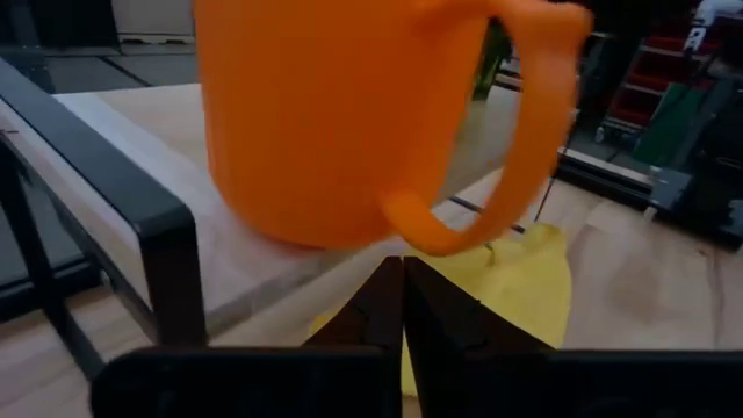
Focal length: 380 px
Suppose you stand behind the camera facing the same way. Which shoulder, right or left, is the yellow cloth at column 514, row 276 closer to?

right

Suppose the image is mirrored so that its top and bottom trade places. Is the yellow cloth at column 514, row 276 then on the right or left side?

right

